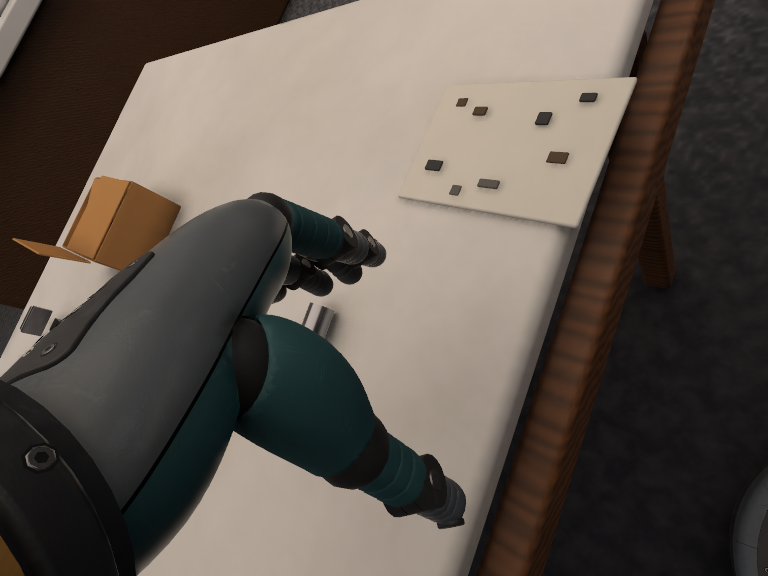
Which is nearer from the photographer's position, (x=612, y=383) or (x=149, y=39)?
(x=612, y=383)

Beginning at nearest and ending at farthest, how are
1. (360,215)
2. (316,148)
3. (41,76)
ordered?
(360,215) → (316,148) → (41,76)

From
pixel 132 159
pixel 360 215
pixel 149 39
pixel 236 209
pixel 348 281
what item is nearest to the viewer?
pixel 236 209

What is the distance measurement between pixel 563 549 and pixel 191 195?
106.4 centimetres

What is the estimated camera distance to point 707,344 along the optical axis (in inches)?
37.80

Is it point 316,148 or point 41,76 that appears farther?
point 41,76

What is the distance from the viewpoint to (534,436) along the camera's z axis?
1.109 feet

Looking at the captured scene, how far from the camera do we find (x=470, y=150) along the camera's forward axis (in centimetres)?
40.6

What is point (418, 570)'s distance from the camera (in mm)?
315

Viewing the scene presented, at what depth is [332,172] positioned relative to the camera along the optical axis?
0.517 m

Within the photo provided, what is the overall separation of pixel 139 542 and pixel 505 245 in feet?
1.084

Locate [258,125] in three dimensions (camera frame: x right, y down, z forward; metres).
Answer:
(-0.187, -0.242, 0.652)

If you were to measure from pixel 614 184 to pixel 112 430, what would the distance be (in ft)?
1.296

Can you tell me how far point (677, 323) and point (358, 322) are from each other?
91.0cm

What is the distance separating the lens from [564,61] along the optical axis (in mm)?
385

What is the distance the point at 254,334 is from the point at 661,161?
16.13 inches

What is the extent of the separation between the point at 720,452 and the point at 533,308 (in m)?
0.861

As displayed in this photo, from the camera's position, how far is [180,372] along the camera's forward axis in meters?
0.079

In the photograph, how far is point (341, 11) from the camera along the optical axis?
62.4cm

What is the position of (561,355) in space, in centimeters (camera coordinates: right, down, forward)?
(14.0, 5.3, 34.6)

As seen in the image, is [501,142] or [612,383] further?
[612,383]

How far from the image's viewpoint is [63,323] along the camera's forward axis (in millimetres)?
88

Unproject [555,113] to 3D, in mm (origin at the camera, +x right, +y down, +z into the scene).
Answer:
(144, -147, 368)
